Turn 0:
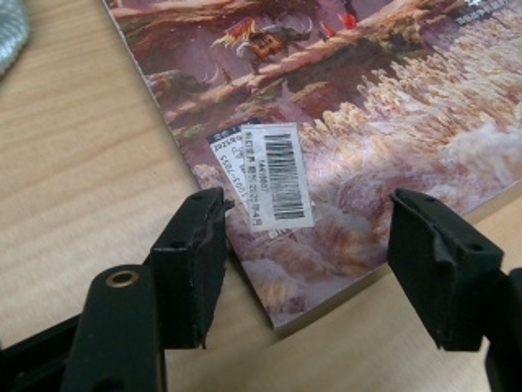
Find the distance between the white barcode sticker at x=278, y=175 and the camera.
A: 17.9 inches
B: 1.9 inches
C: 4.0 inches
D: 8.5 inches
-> C
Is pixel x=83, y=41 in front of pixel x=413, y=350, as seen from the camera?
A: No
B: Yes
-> A
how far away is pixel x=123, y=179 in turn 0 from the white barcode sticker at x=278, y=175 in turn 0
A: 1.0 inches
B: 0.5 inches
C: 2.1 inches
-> C
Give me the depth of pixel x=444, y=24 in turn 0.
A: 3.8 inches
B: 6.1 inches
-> B
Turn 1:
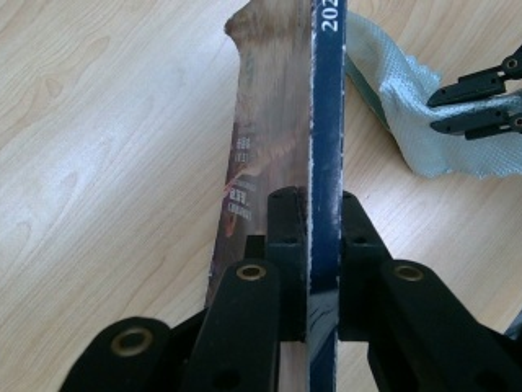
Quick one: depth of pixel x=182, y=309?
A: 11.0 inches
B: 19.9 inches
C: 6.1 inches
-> A
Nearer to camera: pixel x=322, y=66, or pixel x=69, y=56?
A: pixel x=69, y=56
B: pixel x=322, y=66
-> B
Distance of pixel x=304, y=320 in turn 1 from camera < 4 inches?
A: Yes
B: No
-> A
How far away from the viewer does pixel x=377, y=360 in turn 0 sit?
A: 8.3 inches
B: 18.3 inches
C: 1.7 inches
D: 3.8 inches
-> D
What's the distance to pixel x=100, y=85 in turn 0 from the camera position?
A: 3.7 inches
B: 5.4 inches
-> B
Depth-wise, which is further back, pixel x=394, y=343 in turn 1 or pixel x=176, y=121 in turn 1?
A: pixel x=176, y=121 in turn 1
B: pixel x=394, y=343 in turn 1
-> A
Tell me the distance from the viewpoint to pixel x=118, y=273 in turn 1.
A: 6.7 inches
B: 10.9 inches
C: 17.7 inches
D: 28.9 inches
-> B
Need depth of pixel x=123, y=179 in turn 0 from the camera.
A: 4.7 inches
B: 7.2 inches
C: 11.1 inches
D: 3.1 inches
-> A
